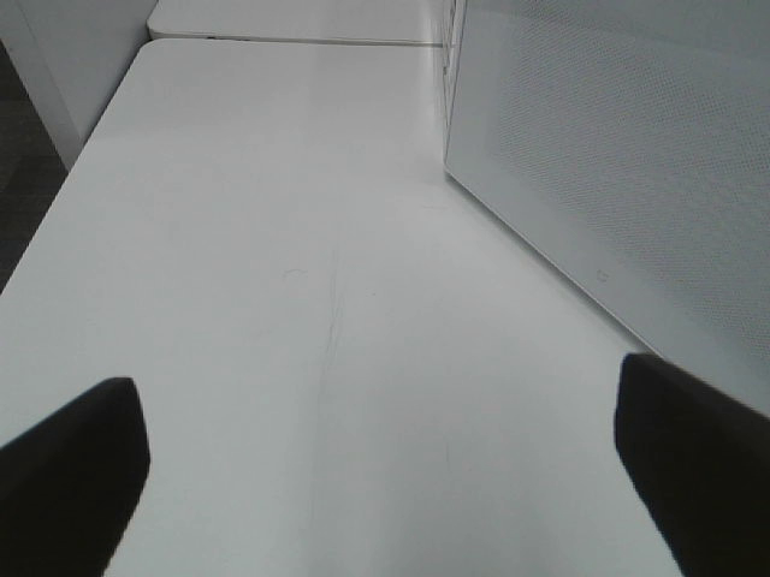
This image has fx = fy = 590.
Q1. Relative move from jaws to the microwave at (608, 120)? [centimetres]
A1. 14.1 cm right, 2.4 cm up and 26.7 cm forward

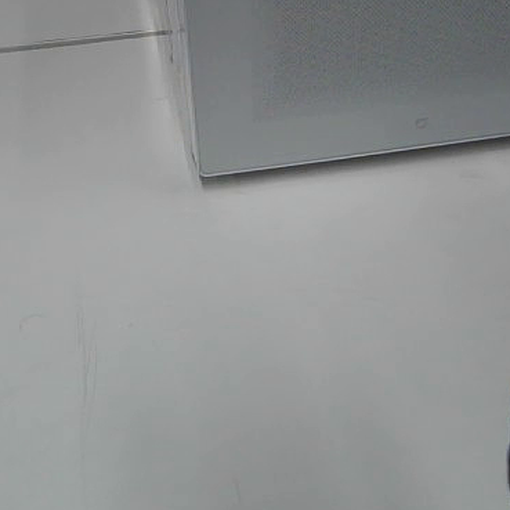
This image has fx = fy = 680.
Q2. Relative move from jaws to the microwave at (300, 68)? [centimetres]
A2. 4.8 cm right, 4.0 cm up and 37.9 cm forward

